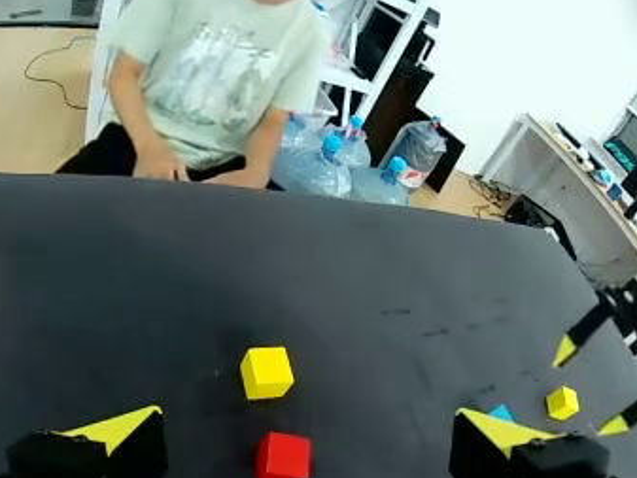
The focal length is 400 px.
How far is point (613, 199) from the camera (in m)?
2.053
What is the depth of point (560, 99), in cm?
246.4
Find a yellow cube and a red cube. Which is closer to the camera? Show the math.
Yellow cube: at (265, 369), depth: about 28.5 cm
Red cube: at (282, 463), depth: about 24.2 cm
Compare the depths: 24.2 < 28.5
Closer to the camera: red cube
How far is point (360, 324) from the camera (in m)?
0.396
